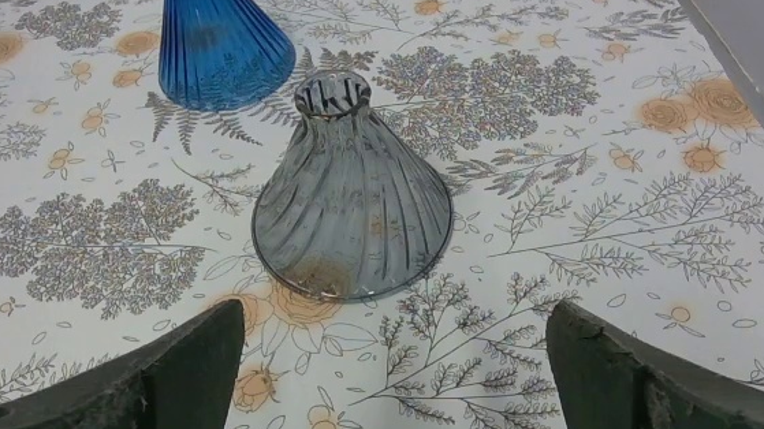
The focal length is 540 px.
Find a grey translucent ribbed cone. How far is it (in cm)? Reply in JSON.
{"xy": [353, 212], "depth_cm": 24.4}
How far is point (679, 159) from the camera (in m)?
0.31
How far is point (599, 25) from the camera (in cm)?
38.1
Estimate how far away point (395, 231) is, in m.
0.26
